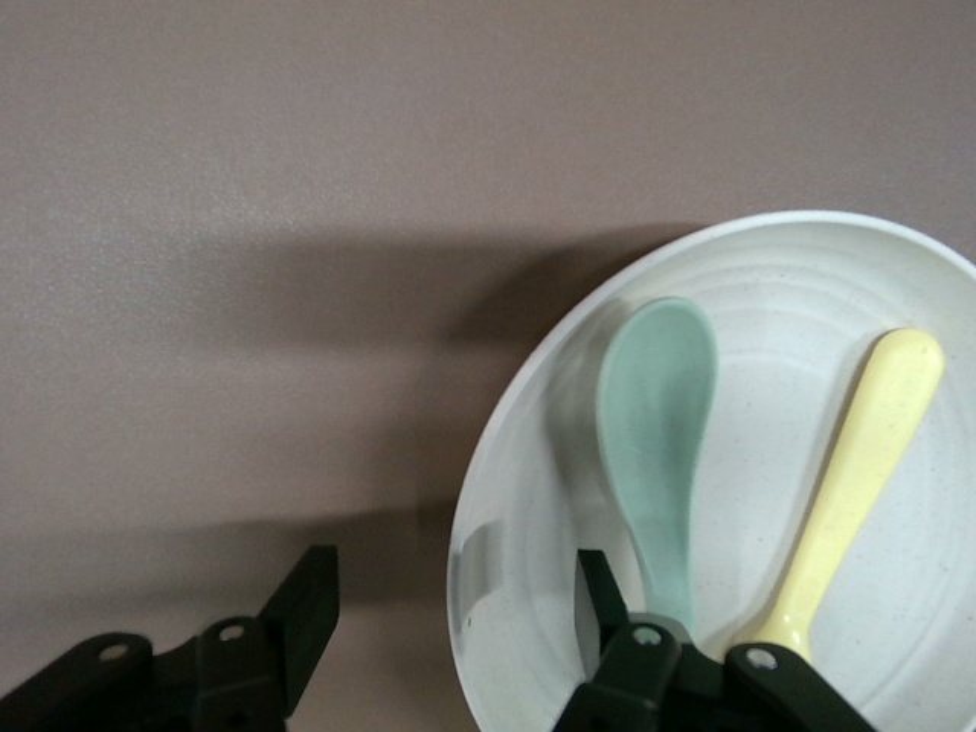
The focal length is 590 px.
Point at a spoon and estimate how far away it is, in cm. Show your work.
Location: (656, 382)
Endpoints: (638, 561), (664, 298)
Size in pixels = sqrt((664 - 638)**2 + (561 - 298)**2) = 264 px
Real size ~ 7.9 cm
Depth = focal length * real size / size in pixels = 590 * 7.9 / 264 = 17.7 cm
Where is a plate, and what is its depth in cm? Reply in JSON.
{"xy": [798, 288], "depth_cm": 18.4}
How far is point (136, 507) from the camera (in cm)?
16.1
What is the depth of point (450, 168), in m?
0.164
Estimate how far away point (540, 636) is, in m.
0.189
